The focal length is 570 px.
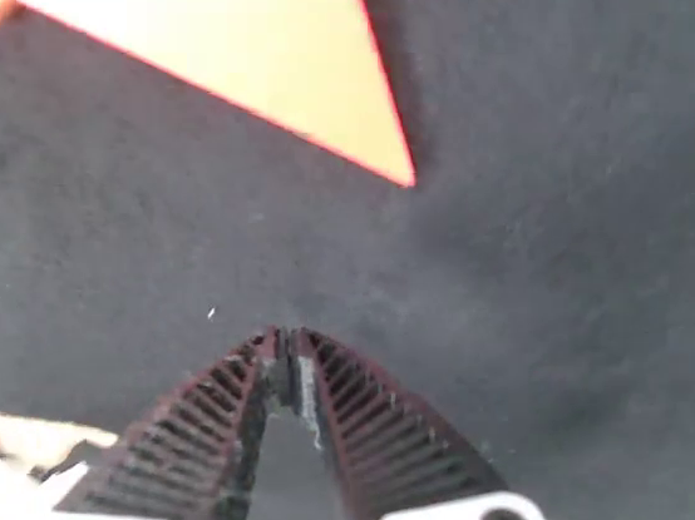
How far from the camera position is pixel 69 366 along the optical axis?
17.5 centimetres

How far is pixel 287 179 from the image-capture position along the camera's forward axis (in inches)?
5.68

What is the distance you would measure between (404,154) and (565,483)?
0.417ft

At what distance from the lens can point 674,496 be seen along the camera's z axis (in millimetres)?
194

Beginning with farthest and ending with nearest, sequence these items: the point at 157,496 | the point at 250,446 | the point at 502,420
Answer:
1. the point at 502,420
2. the point at 250,446
3. the point at 157,496

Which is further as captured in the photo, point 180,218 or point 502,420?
point 502,420

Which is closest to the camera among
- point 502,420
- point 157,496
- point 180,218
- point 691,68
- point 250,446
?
point 157,496

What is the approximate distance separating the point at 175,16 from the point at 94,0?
18mm

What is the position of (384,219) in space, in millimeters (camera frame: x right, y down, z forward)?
(10, -10, 149)

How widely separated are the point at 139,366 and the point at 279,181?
77mm

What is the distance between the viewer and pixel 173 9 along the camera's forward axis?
0.124 meters

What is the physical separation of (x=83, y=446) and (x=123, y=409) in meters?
0.024

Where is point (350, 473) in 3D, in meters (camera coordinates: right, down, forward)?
(0.000, 0.032, 0.086)

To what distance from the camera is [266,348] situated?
0.384ft

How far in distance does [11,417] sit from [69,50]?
0.126 meters

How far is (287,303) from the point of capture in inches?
6.38

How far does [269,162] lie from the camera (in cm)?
14.2

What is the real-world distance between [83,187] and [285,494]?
0.123m

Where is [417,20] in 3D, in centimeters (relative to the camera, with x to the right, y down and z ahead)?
(1.5, -5.2, 12.6)

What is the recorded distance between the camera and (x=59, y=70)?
0.132 metres

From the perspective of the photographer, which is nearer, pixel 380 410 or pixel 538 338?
pixel 380 410

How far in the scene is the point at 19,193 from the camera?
148 mm

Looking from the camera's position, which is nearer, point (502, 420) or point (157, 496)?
point (157, 496)
